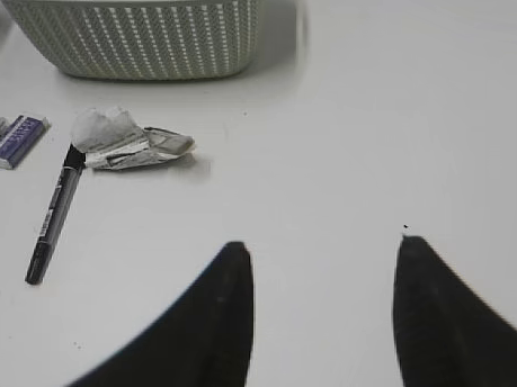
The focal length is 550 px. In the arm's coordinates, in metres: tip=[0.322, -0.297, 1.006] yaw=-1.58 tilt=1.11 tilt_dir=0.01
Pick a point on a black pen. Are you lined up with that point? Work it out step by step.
Black pen: at (73, 165)
Going straight down, the gripper lands: below the picture
Offset right in the picture ≈ -0.187 m
Offset up in the picture ≈ 0.203 m
Picture right, in the arm's axes = (cos(yaw), sin(yaw)) = (cos(-1.58), sin(-1.58)) = (-0.009, -1.000)
Picture up, in the arm's axes = (-sin(yaw), cos(yaw)) = (1.000, -0.009)
Move = offset right × picture right + offset up × picture up = -0.187 × (-0.009, -1.000) + 0.203 × (1.000, -0.009) = (0.205, 0.185) m
Goal = tip + move = (0.322, -0.297) + (0.205, 0.185) = (0.527, -0.112) m
Distance to move = √(0.205² + 0.185²) = 0.276 m
Lined up (within 0.02 m)? 0.276 ≥ 0.02, so no
